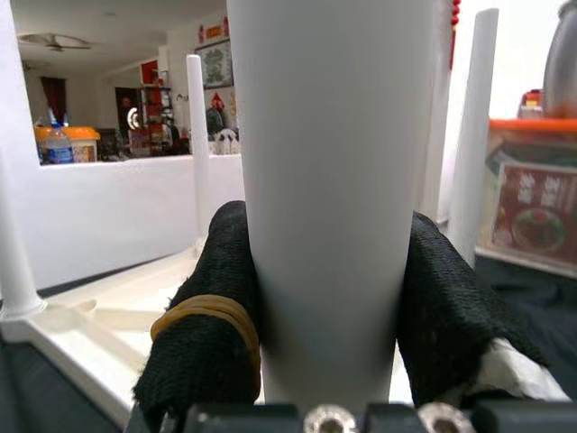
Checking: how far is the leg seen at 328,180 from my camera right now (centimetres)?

Approx. 5.9 centimetres.

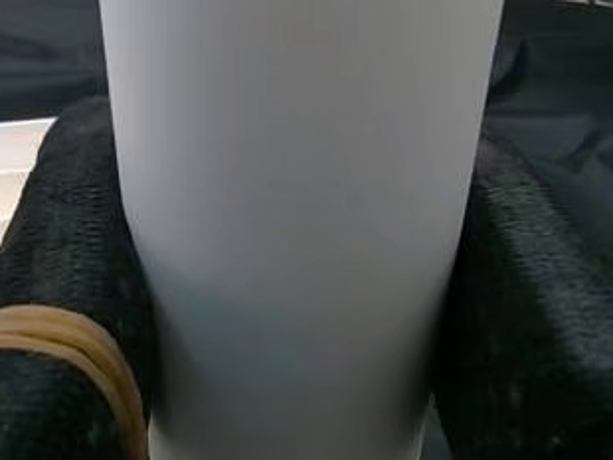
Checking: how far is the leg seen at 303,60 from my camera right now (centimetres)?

Approx. 5.4 centimetres.

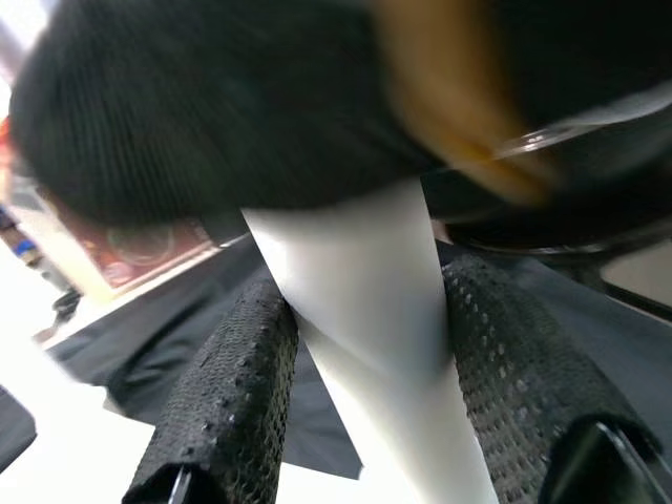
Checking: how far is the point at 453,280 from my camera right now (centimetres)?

Approx. 8.7 centimetres.

